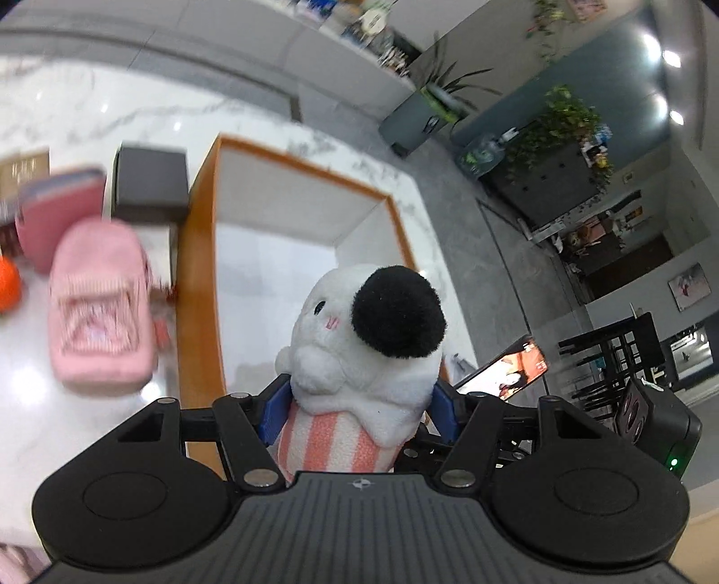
- How far away does the black box near [151, 184] sit from the point where this was shot? Use cm. Round it. Write numbers in words.
- twenty-two centimetres
- In terms of depth, which comes first from the camera: the orange-rimmed white box near [198, 288] or the pink mini backpack near [99, 306]?
- the pink mini backpack
- Pixel [375, 334] and pixel [429, 232]: which one is nearer to the camera?
- pixel [375, 334]
- Let me know the depth of pixel [366, 101]. Use cm. Round it. Write numbers in words.
- one hundred sixty-five centimetres
- Can you measure the orange-rimmed white box near [198, 288] to pixel [182, 249]? Use cm. Round it. Write numbers in words.
- seven centimetres
- What's the distance to pixel [385, 391] from the camera position? Use cm. Round it. Write numbers in words.
- twelve centimetres
- I need to know if pixel [182, 249] is closer than 60 centimetres to the camera.
- yes
